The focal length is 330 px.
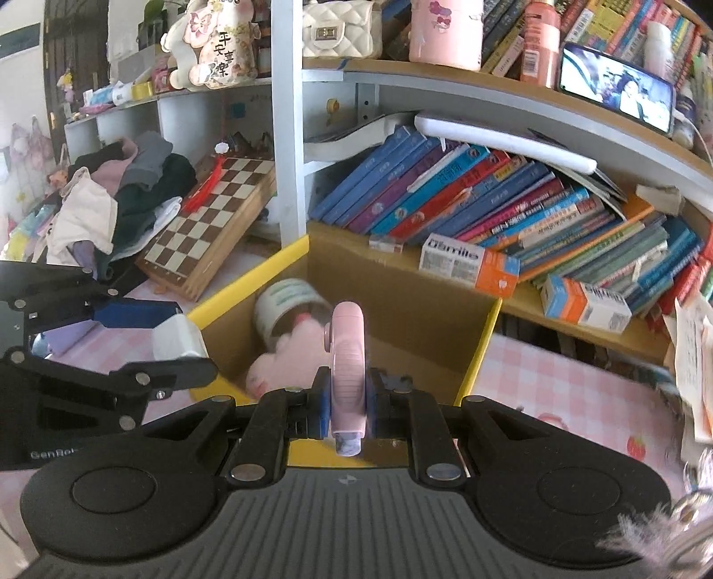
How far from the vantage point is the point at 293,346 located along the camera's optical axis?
315mm

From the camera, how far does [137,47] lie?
2.504 ft

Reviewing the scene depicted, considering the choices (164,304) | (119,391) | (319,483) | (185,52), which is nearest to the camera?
(319,483)

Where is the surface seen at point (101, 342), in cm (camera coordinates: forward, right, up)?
(38.9, -35.9, -6.7)

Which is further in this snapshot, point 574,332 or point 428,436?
point 574,332

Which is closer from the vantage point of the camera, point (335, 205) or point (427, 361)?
point (427, 361)

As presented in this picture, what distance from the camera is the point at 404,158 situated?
1.510 ft

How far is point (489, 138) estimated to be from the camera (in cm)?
28.8

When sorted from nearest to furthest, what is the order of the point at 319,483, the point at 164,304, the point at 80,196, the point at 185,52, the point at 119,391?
1. the point at 319,483
2. the point at 119,391
3. the point at 164,304
4. the point at 185,52
5. the point at 80,196

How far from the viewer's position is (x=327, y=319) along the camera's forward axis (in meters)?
0.351

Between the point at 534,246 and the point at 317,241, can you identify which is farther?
the point at 534,246

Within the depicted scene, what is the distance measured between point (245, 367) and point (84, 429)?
0.286 m

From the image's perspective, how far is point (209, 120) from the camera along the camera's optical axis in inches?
28.44

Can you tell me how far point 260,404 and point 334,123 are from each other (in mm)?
594

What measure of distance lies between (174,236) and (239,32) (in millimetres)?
356

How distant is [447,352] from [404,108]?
489 millimetres

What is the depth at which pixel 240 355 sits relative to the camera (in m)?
0.354

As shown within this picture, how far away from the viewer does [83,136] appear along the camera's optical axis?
0.897m

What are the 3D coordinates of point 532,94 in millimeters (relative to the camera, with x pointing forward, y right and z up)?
(278, 209, 227)

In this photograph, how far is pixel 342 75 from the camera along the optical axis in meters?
0.461

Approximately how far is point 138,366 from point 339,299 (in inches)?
12.00

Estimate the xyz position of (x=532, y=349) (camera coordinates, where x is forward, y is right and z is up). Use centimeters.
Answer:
(40.8, 26.0, -7.3)

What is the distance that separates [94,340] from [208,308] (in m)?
0.273
